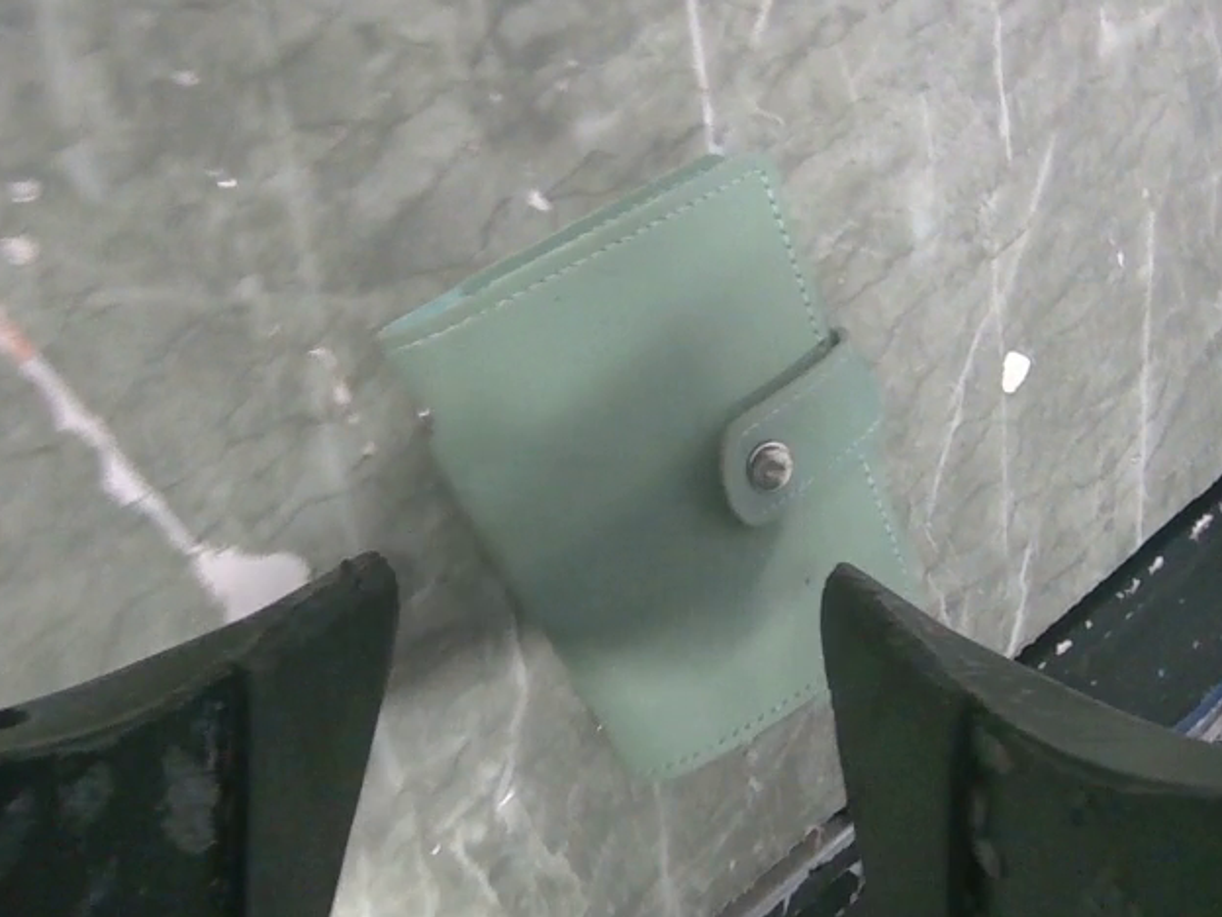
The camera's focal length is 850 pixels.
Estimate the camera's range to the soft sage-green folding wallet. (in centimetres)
15.4 centimetres

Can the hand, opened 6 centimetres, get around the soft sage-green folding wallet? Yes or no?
No

